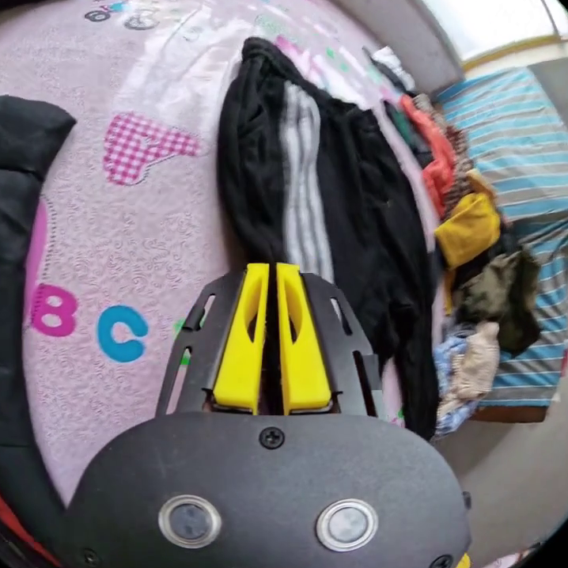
Q1. How far does the spot at pixel (360, 226) lie from the point of view of this shot?
A1. ~29.5 cm

Q2. Is the spot at pixel (285, 99) in front of the spot at pixel (430, 433), as seen from the camera? Yes or no?
A2. yes

Q3. How far off is the spot at pixel (276, 92) from whoever took this picture?
A3. ~19.5 cm

Q4. Depth estimate for the spot at pixel (346, 226), please.
A4. ~28.2 cm

Q5. For this image, determine the depth of the spot at pixel (342, 369).
A5. ~7.3 cm

Q6. How far does the spot at pixel (401, 210) lie from the point of view of this shot?
A6. ~37.2 cm

Q7. I'd like to know the distance between the spot at pixel (346, 226) and the spot at pixel (360, 226).
A7. ~2.7 cm

